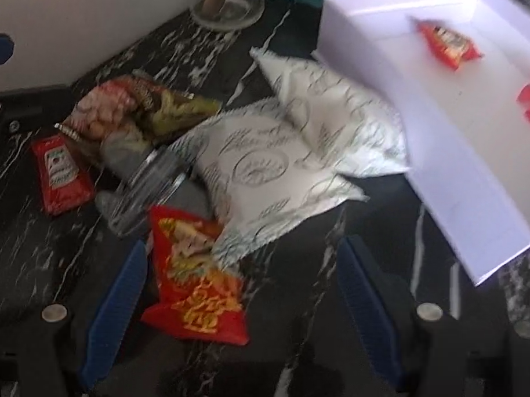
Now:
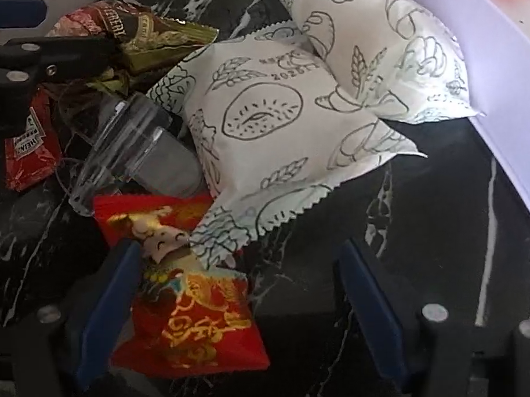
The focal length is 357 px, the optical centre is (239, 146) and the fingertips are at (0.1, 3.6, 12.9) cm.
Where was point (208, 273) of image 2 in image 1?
[222, 268]
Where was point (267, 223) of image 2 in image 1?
[260, 241]
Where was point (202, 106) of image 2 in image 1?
[216, 162]
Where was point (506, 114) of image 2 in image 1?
[432, 170]
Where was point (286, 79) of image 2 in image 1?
[276, 146]
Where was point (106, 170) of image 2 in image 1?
[140, 202]
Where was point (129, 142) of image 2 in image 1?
[158, 184]
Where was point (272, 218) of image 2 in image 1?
[263, 238]
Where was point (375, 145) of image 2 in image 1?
[333, 191]
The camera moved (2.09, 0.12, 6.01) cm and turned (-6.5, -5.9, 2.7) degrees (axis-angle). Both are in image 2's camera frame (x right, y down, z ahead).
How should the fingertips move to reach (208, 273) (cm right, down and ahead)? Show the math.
Same point in image 1: (222, 268)
Lens distortion: small
With the camera's turn undone = (222, 268) rotated by (6.5, 5.9, -2.7) degrees = (263, 224)
Shift in x = 263 - 208 = 55 px
Pixels from centre = 263 - 239 = 24 px
Depth = (focal length × move right - pixels from centre × move ahead) / shift = (357 × 2.09 - 24 × 6.01) / 55 = (746.13 - 144.24) / 55 = 601.89 / 55 = 10.9 cm
Right of the camera ≈ -1.0 cm
Down from the camera ≈ 4.1 cm
Offset = (right, down, depth) - fingertips = (-1.0, 4.1, 10.9) - (0.1, 3.6, 12.9) = (-1.1, 0.5, -2.0) cm
If I closed now, would that point be between the fingertips? yes
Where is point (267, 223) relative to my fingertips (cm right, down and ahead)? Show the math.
Same point in image 1: (260, 241)
Lens distortion: small
With the camera's turn undone = (260, 241) rotated by (6.5, 5.9, -2.7) degrees = (300, 198)
Shift in x = 300 - 267 = 33 px
Pixels from centre = 300 - 239 = 61 px
Depth = (focal length × move right - pixels from centre × move ahead) / shift = (357 × 2.09 - 61 × 6.01) / 33 = (746.13 - 366.61) / 33 = 379.52 / 33 = 11.5 cm
Right of the camera = (x - centre x) × depth / focal length = (267 - 239) × 11.5 / 357 = 0.9 cm
Down from the camera = (y - centre y) × depth / focal length = (223 - 146) × 11.5 / 357 = 2.5 cm
Offset = (right, down, depth) - fingertips = (0.9, 2.5, 11.5) - (0.1, 3.6, 12.9) = (0.8, -1.1, -1.4) cm
If I closed now, would that point be between the fingertips? maybe
